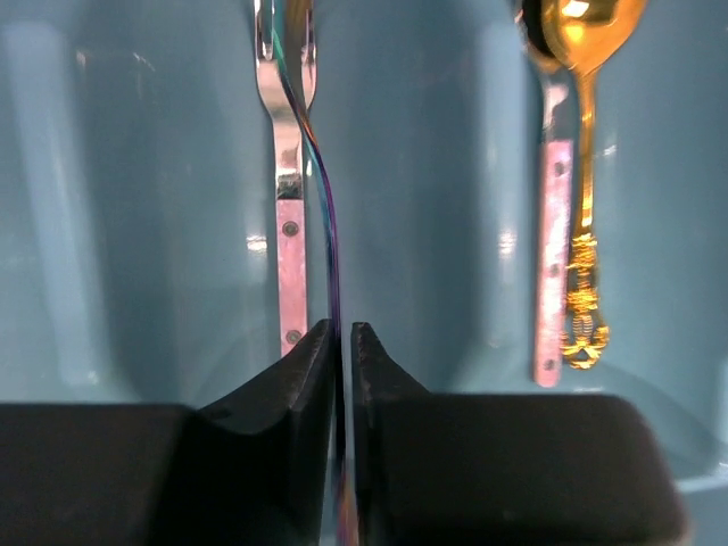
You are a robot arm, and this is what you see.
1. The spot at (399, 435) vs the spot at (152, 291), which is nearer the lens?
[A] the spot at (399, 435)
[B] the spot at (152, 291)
A
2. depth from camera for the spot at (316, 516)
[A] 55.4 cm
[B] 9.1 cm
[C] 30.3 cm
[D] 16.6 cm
B
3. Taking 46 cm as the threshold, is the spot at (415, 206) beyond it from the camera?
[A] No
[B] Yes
A
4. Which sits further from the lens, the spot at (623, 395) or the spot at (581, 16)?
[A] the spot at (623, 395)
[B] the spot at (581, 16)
A
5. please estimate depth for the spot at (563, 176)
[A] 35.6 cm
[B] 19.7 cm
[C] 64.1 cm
B
